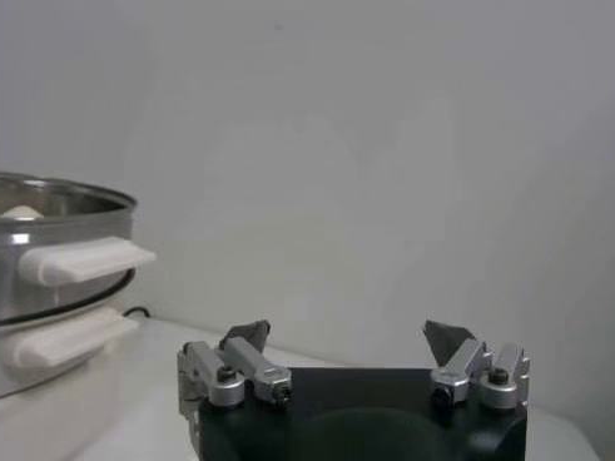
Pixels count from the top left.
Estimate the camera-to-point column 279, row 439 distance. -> About 4.9 inches from the camera.
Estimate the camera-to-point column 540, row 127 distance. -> About 19.5 inches from the camera.
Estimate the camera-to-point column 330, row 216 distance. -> About 23.0 inches from the camera.
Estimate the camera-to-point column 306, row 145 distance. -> About 23.0 inches from the camera.
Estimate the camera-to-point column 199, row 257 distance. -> About 25.6 inches from the camera.
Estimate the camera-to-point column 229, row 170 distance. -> About 24.7 inches from the camera.
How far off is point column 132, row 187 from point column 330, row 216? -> My estimate is 13.1 inches.
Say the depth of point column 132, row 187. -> Estimated at 26.6 inches.
